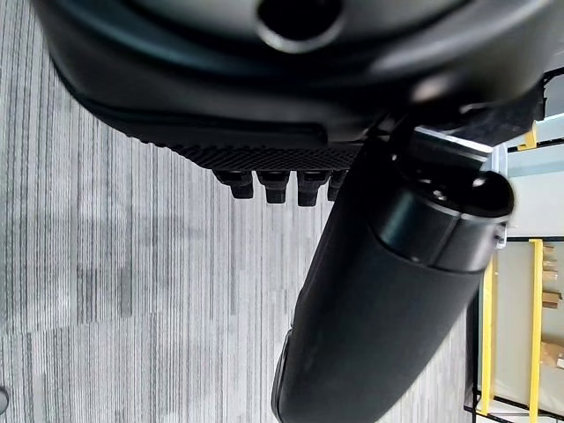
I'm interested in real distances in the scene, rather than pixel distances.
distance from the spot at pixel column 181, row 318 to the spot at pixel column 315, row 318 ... 72.0 cm
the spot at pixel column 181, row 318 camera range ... 68.9 cm
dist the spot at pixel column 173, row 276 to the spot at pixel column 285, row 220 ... 41.6 cm
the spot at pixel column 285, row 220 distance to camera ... 95.5 cm
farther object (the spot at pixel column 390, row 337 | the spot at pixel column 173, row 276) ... the spot at pixel column 173, row 276
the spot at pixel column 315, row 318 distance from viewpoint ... 7.1 cm
